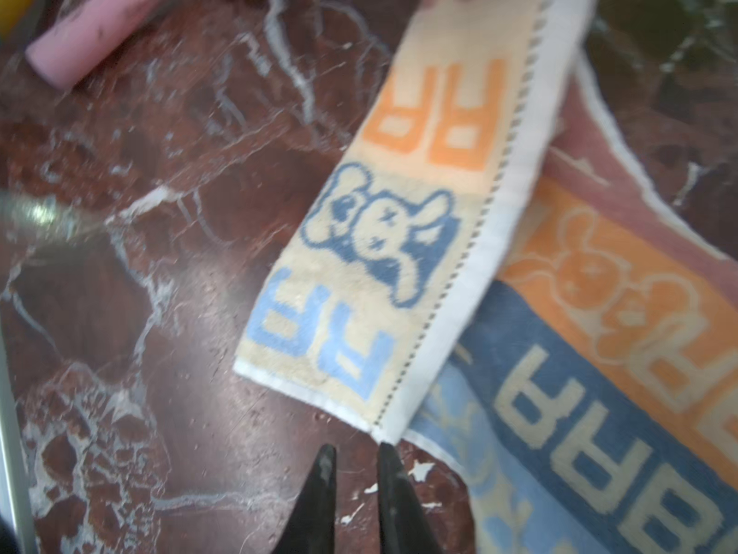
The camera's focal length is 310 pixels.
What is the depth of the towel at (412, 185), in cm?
16.7
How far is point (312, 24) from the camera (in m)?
0.212
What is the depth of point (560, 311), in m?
0.171
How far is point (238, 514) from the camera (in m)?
0.172
